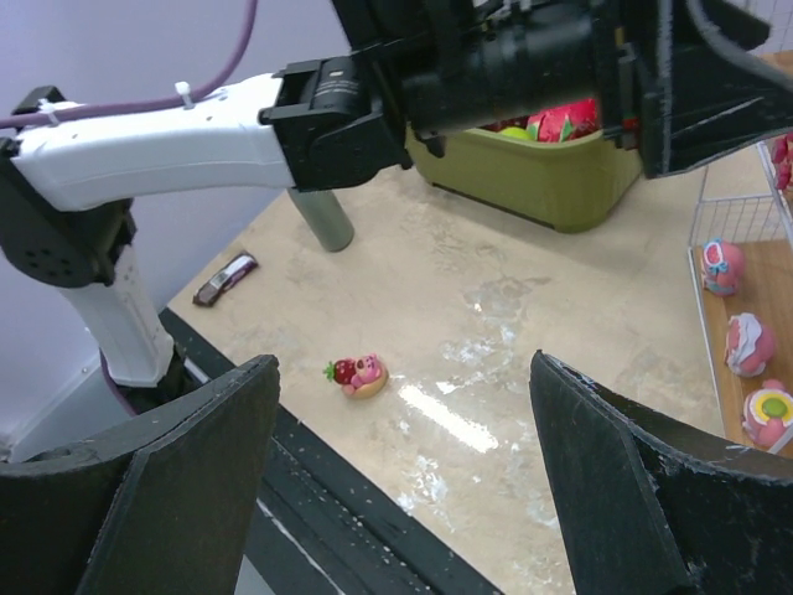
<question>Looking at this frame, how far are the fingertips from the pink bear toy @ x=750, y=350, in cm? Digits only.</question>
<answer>43.1</answer>
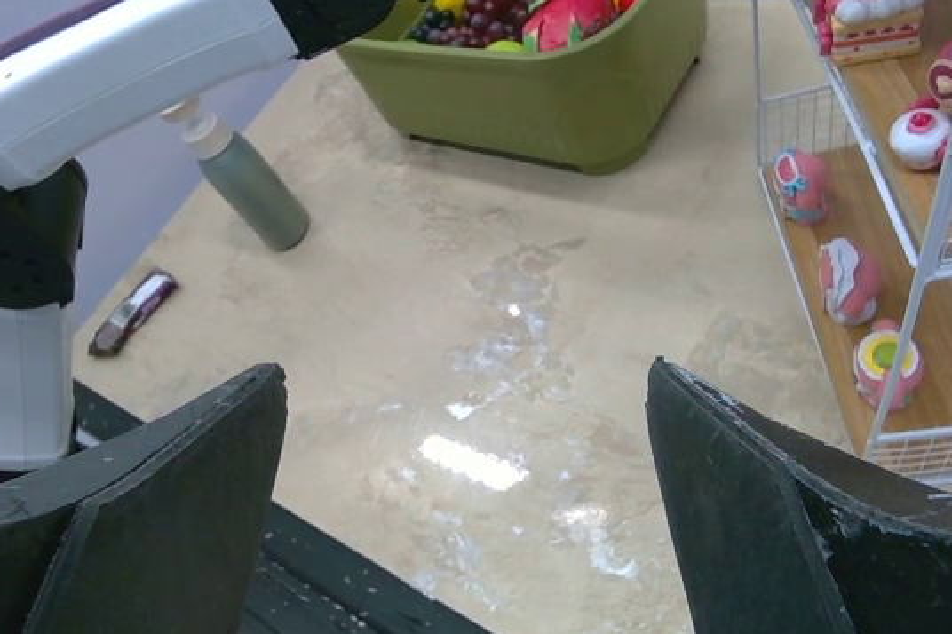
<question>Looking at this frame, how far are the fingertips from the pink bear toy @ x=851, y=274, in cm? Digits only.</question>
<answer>41.0</answer>
